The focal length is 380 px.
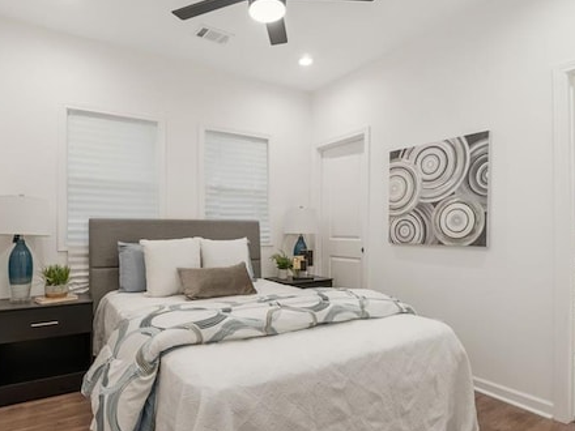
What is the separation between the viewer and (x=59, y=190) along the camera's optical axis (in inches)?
121

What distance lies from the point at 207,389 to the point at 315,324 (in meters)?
0.79

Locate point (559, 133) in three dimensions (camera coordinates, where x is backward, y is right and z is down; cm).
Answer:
(-257, 169, -51)

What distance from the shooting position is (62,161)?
3.11 m

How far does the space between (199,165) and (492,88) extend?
2.58 meters

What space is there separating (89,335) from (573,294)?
3335 mm

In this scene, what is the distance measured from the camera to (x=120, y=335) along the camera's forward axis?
193cm

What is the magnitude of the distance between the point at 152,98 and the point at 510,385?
149 inches

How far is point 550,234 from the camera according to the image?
259 centimetres

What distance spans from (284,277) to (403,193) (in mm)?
1470

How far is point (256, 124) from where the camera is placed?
4.26 meters

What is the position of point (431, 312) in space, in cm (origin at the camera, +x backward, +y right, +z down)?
(-329, 120, 83)

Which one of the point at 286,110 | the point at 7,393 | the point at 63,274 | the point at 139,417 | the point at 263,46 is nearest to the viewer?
the point at 139,417

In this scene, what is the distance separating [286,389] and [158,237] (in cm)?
234

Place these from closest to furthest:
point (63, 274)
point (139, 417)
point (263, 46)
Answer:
1. point (139, 417)
2. point (63, 274)
3. point (263, 46)

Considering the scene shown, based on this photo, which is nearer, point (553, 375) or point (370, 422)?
point (370, 422)

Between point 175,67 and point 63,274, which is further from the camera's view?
point 175,67

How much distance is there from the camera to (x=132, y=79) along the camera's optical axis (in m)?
3.52

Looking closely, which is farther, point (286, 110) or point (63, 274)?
point (286, 110)

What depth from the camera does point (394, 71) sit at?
3.71 m

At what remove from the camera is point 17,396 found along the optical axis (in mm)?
2386

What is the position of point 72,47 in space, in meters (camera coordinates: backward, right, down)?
(-3.23, -1.88, -1.46)

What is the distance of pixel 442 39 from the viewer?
3.32m
